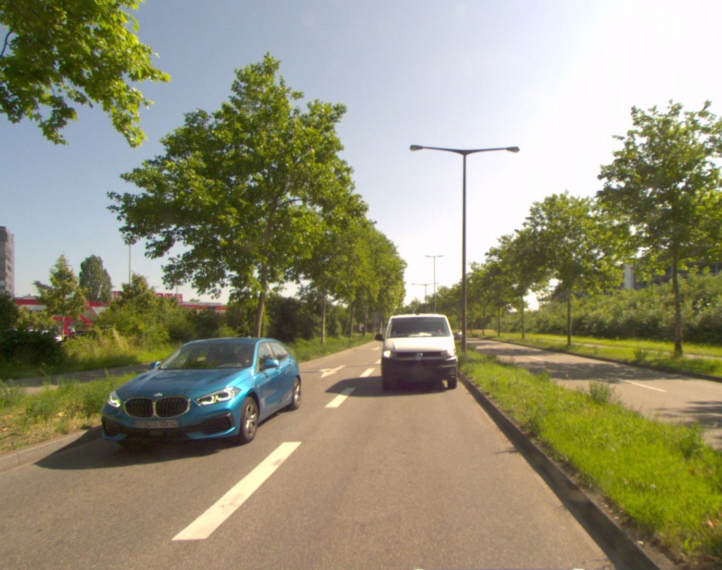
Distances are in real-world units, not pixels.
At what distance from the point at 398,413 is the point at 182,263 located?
595 inches

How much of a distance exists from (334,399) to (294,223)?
11374 millimetres

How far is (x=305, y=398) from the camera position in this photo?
11.6 metres

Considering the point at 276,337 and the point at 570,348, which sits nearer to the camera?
the point at 570,348

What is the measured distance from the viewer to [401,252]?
6496cm

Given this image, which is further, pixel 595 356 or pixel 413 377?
pixel 595 356

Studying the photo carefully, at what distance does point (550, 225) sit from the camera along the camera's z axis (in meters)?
33.8

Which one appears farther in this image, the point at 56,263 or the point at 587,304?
the point at 587,304

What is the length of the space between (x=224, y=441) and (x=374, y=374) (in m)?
11.1

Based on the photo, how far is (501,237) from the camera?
5052 cm

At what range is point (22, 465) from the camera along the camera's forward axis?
609 cm

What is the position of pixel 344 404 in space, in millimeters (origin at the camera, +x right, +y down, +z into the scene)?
(-280, 2645, 10372)

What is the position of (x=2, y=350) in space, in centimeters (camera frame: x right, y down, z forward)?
(-1220, 238, 1801)

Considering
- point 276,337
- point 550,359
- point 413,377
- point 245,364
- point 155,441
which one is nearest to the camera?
point 155,441

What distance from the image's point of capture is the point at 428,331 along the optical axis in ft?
43.1

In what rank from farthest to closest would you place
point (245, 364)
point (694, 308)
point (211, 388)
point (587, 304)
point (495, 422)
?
1. point (587, 304)
2. point (694, 308)
3. point (245, 364)
4. point (495, 422)
5. point (211, 388)

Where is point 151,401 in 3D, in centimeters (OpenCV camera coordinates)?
(-250, 145, 606)

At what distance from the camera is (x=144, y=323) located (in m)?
26.2

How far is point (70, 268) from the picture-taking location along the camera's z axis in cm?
3238

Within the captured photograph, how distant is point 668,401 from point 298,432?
8.24m

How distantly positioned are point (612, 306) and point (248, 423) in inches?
2220

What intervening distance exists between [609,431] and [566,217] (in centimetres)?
2933

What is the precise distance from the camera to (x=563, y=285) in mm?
35842
